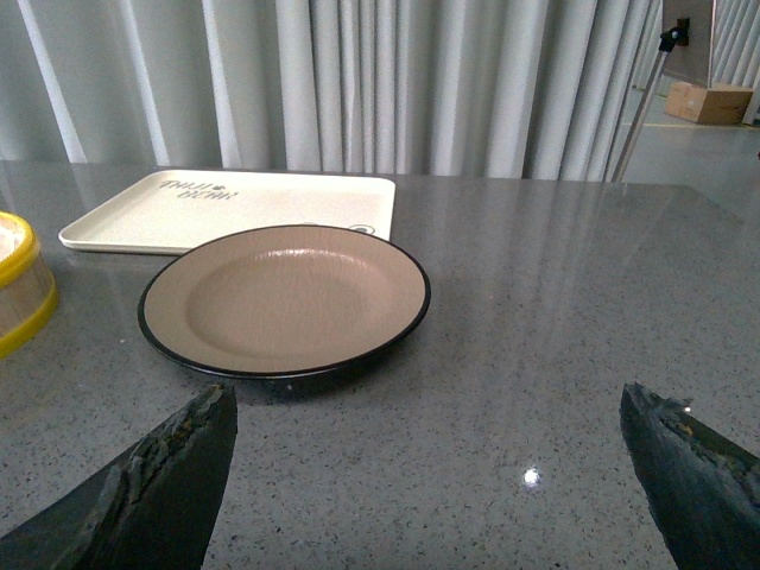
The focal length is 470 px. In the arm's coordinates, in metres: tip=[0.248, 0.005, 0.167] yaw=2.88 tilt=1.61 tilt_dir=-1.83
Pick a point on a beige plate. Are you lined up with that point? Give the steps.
Beige plate: at (286, 298)
Going straight down, the gripper lands: below the image
Error right in the image ~ -0.091 m
Error up in the image ~ 0.274 m
Image right, in the arm's axes = (cos(yaw), sin(yaw)) = (cos(2.88), sin(2.88)) = (-0.966, 0.259)
Image up, in the arm's axes = (-sin(yaw), cos(yaw)) = (-0.259, -0.966)
Move = error right * image right + error up * image up = -0.091 * (-0.966, 0.259) + 0.274 * (-0.259, -0.966) = (0.017, -0.288) m
Target = tip + move = (0.248, 0.005) + (0.017, -0.288) = (0.265, -0.283) m
Length of the move = sqrt(0.017**2 + (-0.288)**2) = 0.289 m
Lined up (within 0.02 m)? 0.289 >= 0.02, so no
